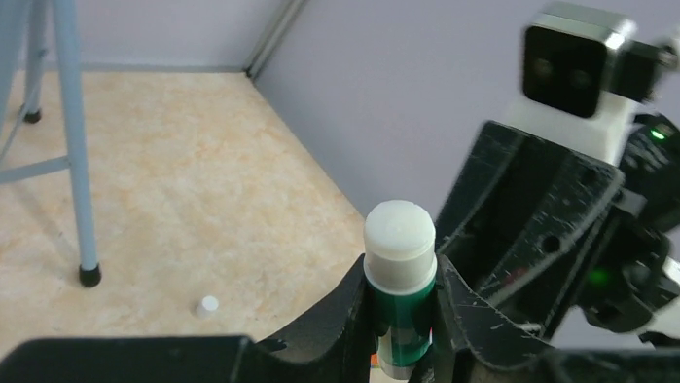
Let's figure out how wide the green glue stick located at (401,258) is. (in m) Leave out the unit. 0.016
